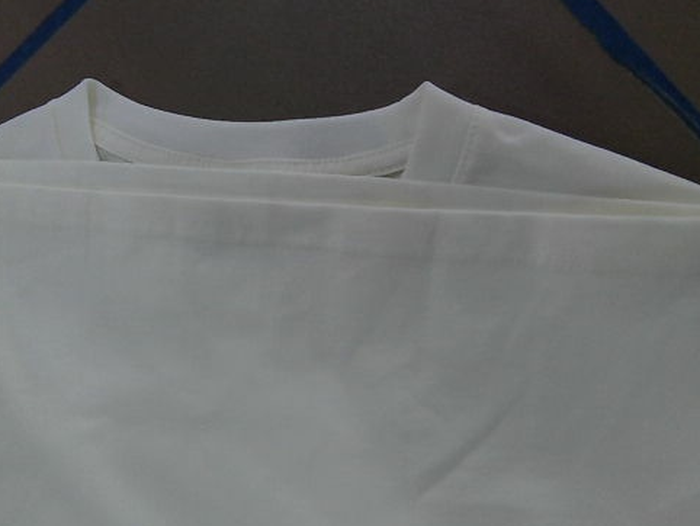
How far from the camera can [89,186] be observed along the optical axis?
313mm

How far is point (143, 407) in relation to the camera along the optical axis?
303 mm

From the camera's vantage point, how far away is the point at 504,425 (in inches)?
10.28

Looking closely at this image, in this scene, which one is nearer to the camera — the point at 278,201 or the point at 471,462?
the point at 471,462

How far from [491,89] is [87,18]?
19.9cm

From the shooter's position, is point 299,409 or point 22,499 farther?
point 22,499

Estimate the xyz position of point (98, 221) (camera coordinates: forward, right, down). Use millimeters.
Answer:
(311, -119, -19)

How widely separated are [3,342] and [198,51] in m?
0.173

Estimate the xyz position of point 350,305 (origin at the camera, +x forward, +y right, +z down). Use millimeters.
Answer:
(281, 0, 18)

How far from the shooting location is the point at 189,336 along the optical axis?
11.77 inches

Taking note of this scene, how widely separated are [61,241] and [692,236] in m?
0.270

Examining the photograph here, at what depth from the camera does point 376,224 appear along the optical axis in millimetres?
278

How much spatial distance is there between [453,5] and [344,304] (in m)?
0.131

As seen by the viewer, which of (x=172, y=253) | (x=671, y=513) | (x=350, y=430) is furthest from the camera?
(x=172, y=253)

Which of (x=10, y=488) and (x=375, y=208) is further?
(x=10, y=488)

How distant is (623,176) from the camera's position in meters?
0.255

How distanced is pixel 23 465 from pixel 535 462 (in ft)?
0.782

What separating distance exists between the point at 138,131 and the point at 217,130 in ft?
0.129

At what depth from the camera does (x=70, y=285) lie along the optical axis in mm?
316

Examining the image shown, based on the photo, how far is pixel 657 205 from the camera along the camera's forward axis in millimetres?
251

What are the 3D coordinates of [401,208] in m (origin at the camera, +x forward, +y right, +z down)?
(0.276, 0.021, -0.022)

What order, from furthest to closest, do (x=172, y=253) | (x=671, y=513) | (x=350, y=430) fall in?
(x=172, y=253)
(x=350, y=430)
(x=671, y=513)

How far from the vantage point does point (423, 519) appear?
0.267 m
